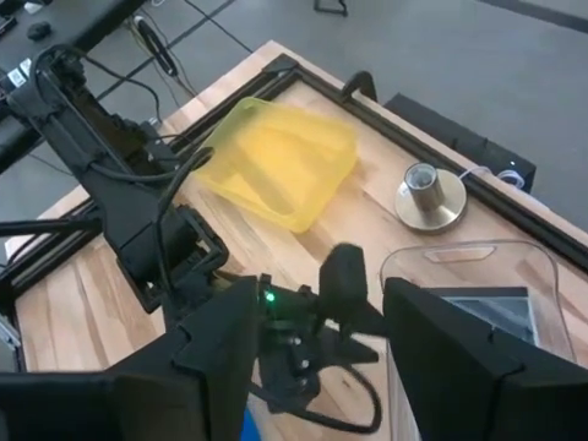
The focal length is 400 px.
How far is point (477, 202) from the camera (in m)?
0.55
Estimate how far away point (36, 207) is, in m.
2.21
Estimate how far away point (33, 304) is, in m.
0.75
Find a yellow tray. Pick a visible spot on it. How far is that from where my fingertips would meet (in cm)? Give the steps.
Where the fingertips would meet: at (322, 291), depth: about 10.9 cm
Yellow tray: at (277, 159), depth: about 72.8 cm
Ahead = object depth - fingertip depth = 72.8 - 10.9 = 61.9 cm
Right of the fingertips: about -2.2 cm
Down from the fingertips: about -13.5 cm
Total distance = sqrt(ahead^2 + right^2 + down^2) = sqrt(61.9^2 + (-2.2)^2 + (-13.5)^2) = 63.4 cm
